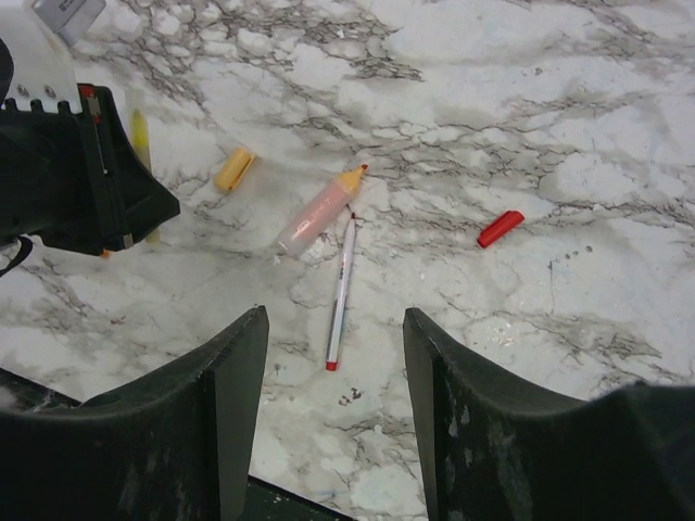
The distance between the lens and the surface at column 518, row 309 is 354 mm.
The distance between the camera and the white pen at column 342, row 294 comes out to 362 mm.
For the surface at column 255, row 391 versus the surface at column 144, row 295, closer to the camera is the surface at column 255, row 391.
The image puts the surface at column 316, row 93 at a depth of 395 mm.
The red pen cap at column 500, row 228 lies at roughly 355 mm from the camera.
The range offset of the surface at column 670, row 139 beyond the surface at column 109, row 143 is 113 mm.
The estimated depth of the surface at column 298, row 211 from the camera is 381 mm.
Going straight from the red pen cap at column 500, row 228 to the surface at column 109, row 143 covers 291 mm.
